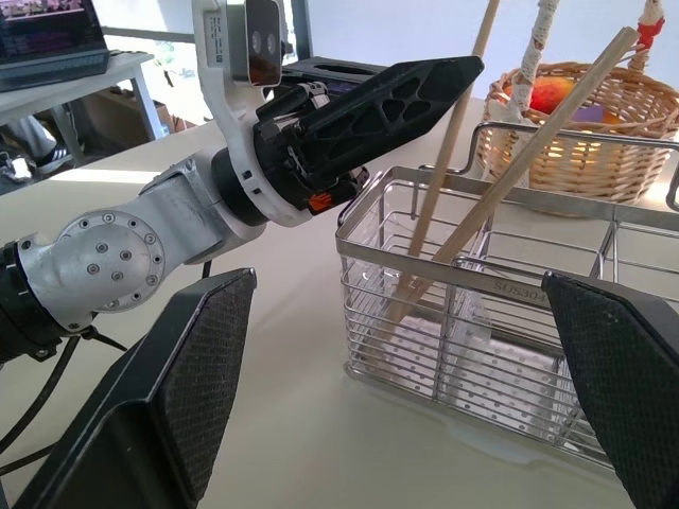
- Depth check: which is nearer the camera, point 603,153 or point 196,371? Tell me briefly.
- Point 196,371 is nearer.
- What's the range from the camera to point 190,212? Tell me briefly.
- About 8.8 inches.
- Which lies at the greater depth: point 457,228 or point 657,431? Tell me briefly.
- It's point 457,228.
- What depth would a depth sensor at the camera report for point 27,301? Tell me briefly.
- It's about 8.2 inches away.
- What's the depth to point 144,202? Tell me briefly.
- It's about 8.5 inches away.
